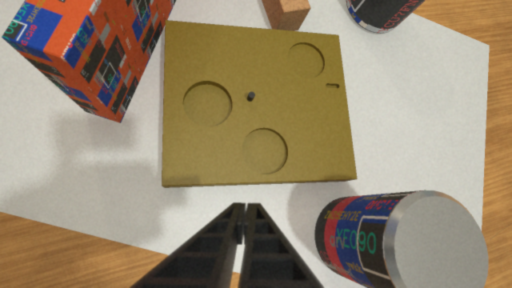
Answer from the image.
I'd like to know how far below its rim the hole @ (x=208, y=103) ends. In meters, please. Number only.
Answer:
0.008
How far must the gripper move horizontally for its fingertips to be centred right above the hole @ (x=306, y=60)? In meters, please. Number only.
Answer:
0.166
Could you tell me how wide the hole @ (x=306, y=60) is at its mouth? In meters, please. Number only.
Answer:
0.040
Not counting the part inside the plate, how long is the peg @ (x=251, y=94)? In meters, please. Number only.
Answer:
0.009
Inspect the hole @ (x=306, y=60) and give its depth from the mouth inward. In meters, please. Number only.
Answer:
0.004
